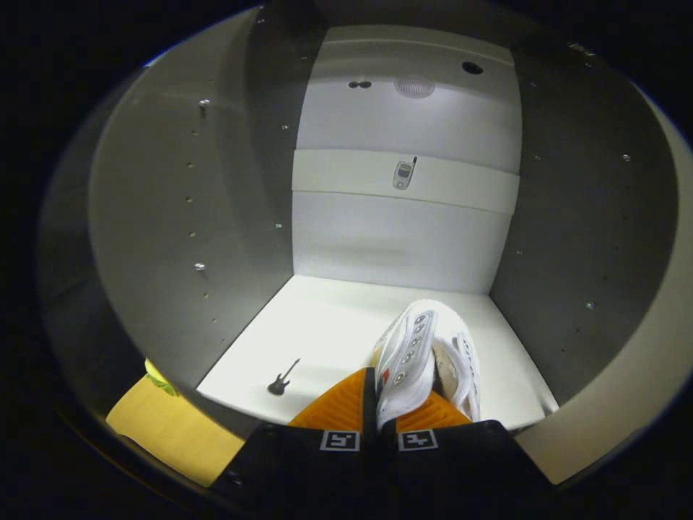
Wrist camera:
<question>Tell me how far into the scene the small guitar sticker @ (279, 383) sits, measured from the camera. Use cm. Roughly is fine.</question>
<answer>18 cm.</answer>
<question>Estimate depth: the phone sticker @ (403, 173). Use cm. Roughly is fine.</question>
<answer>30 cm.</answer>
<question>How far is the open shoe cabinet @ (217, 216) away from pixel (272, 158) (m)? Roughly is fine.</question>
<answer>0.13 m.</answer>
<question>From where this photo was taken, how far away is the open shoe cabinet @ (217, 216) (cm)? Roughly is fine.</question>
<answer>19 cm.</answer>
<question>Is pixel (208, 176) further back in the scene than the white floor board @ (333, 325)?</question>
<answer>No.</answer>
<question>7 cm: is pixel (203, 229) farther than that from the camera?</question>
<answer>Yes.</answer>
